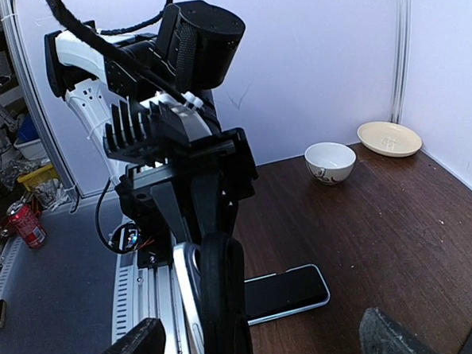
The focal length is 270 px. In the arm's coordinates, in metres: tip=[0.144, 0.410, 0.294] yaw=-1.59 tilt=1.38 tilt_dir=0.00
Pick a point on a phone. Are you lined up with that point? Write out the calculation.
Phone: at (292, 292)
Where the gripper would land if lowered vertically: below the picture
Error right in the picture ≈ 0.023 m
Error up in the picture ≈ 0.182 m
Picture right, in the arm's axes = (cos(yaw), sin(yaw)) = (cos(-1.59), sin(-1.59)) = (-0.019, -1.000)
Picture up, in the arm's axes = (-sin(yaw), cos(yaw)) = (1.000, -0.019)
Move = error right · picture right + error up · picture up = 0.023 · (-0.019, -1.000) + 0.182 · (1.000, -0.019) = (0.182, -0.026) m
Goal = tip + move = (0.144, 0.410) + (0.182, -0.026) = (0.326, 0.384) m
Length of the move = √(0.182² + (-0.026)²) = 0.184 m
Lined up (within 0.02 m)? 0.184 ≥ 0.02, so no
